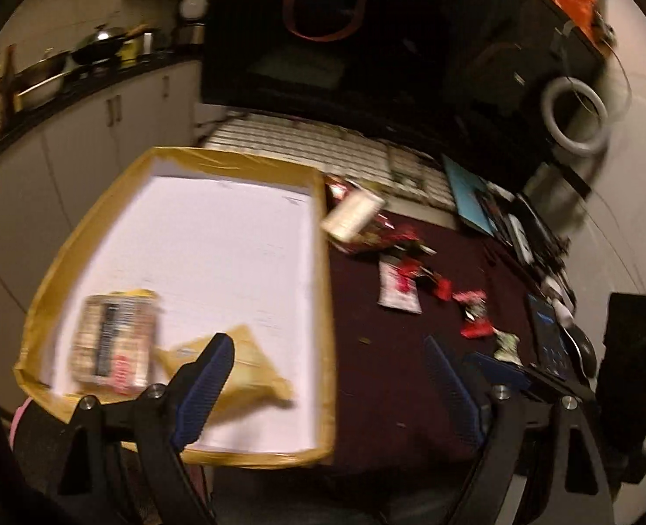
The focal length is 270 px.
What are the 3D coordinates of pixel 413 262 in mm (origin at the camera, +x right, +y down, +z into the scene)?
(99, -1, 285)

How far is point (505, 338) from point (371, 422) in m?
0.186

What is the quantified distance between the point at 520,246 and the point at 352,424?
39.0cm

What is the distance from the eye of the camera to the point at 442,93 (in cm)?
36.0

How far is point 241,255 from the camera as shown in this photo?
249 mm

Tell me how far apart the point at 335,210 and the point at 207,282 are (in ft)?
0.542

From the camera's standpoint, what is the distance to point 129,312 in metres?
0.160

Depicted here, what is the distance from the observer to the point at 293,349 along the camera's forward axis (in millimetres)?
199

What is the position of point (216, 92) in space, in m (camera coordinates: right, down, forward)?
(-0.190, -0.303, 0.384)

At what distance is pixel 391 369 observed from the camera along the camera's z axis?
8.12 inches

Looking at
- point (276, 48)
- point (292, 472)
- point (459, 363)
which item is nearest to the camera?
point (459, 363)

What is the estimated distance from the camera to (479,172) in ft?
1.545

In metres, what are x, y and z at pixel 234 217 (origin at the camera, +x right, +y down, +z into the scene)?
(-0.097, -0.049, 0.282)

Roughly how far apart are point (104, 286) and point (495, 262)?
48.8cm

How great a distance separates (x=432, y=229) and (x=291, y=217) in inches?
8.12

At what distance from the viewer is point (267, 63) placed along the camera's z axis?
13.65 inches

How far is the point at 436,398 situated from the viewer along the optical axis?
0.193 meters

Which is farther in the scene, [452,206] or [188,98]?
[188,98]

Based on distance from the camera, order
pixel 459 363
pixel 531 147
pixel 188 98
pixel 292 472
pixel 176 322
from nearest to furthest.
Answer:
pixel 459 363 < pixel 292 472 < pixel 176 322 < pixel 531 147 < pixel 188 98

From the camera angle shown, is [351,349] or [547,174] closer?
[351,349]

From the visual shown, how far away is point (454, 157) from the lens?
45.9cm

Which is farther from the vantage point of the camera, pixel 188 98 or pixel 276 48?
pixel 188 98

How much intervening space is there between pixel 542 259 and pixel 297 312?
39.6 cm
